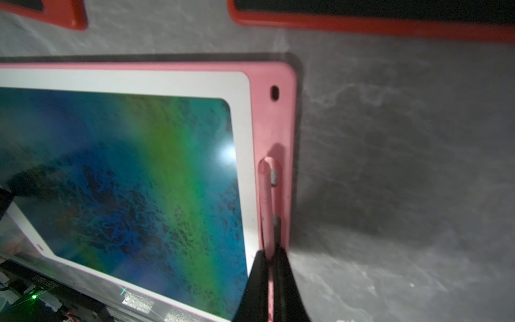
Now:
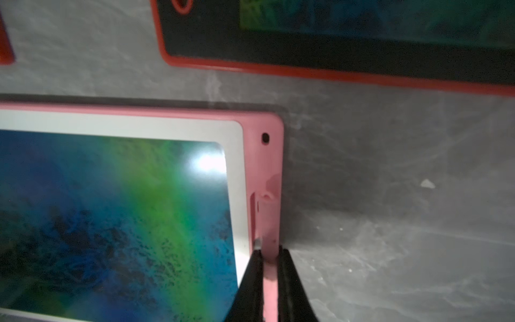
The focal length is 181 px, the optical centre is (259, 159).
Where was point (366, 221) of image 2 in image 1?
[447, 229]
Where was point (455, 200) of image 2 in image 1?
out of view
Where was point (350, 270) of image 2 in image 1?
[412, 284]
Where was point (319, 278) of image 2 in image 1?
[370, 287]
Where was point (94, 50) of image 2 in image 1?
[158, 11]
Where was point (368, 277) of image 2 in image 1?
[435, 296]
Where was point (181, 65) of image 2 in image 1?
[248, 24]
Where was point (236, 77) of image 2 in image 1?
[309, 40]
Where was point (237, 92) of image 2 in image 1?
[307, 58]
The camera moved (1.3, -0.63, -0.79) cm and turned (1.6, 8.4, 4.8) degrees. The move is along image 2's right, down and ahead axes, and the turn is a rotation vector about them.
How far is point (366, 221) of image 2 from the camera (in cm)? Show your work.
Match in image 1: (447, 229)
Lens distortion: small
Without the rotation = (447, 229) rotated by (-1.6, -8.4, -4.8) degrees = (405, 212)
Shift in x = 405 - 366 = 39 px
Pixels from centre = 405 - 259 = 146 px
Depth = (focal length × move right - pixels from centre × move ahead) / shift = (181 × 1.3 - 146 × (-0.79)) / 39 = (235.3 - (-115.34)) / 39 = 350.64 / 39 = 9.0 cm
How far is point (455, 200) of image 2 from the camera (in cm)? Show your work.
Match in image 1: out of view, so can't triangulate
Estimated depth ≈ 8.1 cm
